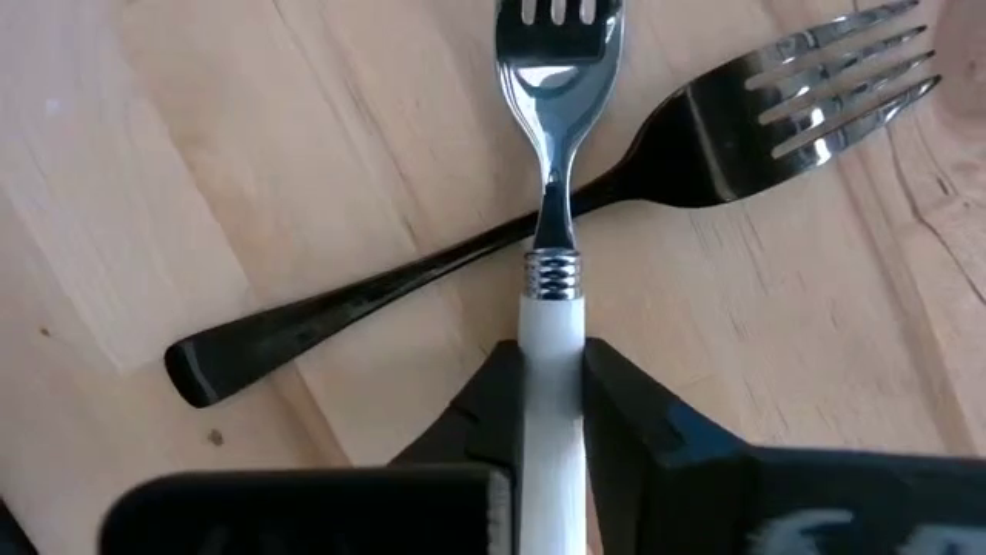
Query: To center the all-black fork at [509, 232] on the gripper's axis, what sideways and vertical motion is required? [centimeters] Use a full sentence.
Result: Aligning the claw with the all-black fork at [509, 232] in the end effector's frame takes 0.9 centimeters to the left and 2.8 centimeters up.
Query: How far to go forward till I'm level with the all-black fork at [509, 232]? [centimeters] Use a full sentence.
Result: Along the tool axis, the all-black fork at [509, 232] sits beyond the tool tip by 0.6 centimeters.
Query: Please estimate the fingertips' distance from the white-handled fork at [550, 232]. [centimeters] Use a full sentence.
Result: The separation between the fingertips and the white-handled fork at [550, 232] measures 3.1 centimeters.
